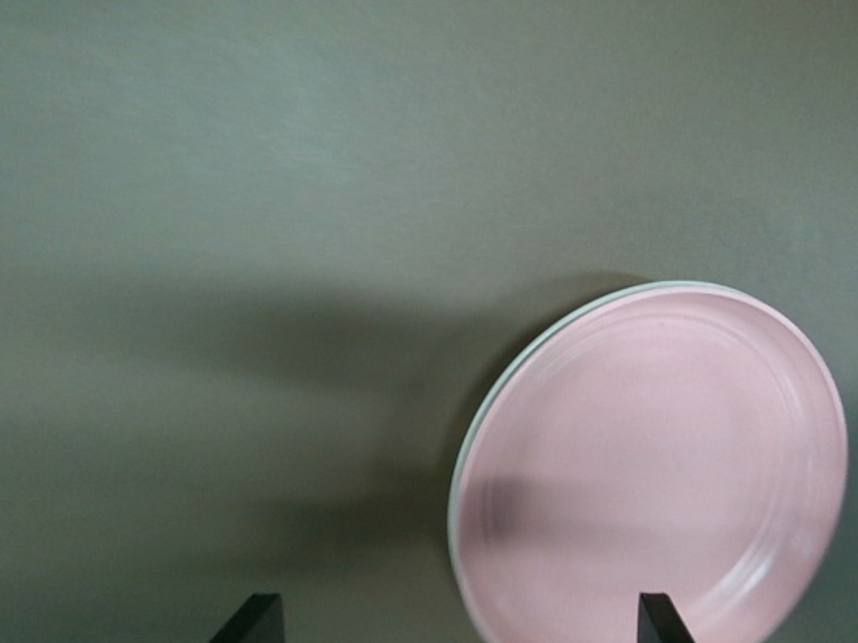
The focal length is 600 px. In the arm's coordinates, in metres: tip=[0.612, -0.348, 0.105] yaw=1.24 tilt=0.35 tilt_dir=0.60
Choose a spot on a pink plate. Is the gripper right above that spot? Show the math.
Pink plate: at (658, 446)
Spot straight below the gripper: (407, 455)
Offset right in the image ≈ 0.118 m
Offset up in the image ≈ -0.009 m
Image right, in the arm's axes = (cos(yaw), sin(yaw)) = (cos(1.24), sin(1.24)) = (0.325, 0.946)
Image up, in the arm's axes = (-sin(yaw), cos(yaw)) = (-0.946, 0.325)
Move = offset right · image right + offset up · image up = 0.118 · (0.325, 0.946) + (-0.009) · (-0.946, 0.325) = (0.047, 0.109) m
Goal = tip + move = (0.612, -0.348) + (0.047, 0.109) = (0.659, -0.239) m
Distance to move = √(0.047² + 0.109²) = 0.119 m
Lined up (within 0.02 m)? 0.119 ≥ 0.02, so no
